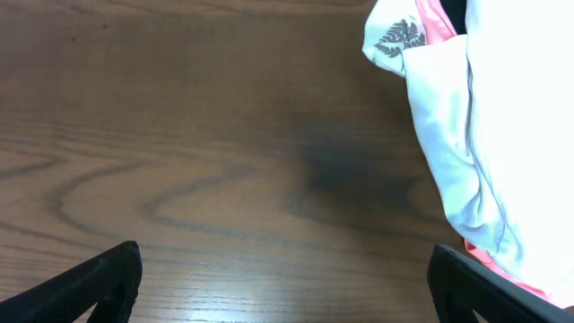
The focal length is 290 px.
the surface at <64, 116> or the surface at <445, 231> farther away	the surface at <64, 116>
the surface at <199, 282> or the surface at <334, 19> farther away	the surface at <334, 19>
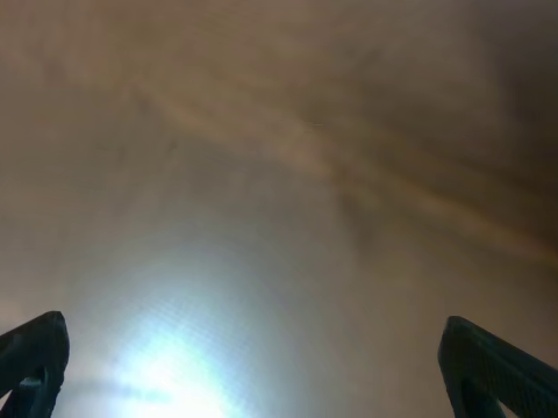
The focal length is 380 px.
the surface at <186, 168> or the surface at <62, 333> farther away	the surface at <186, 168>
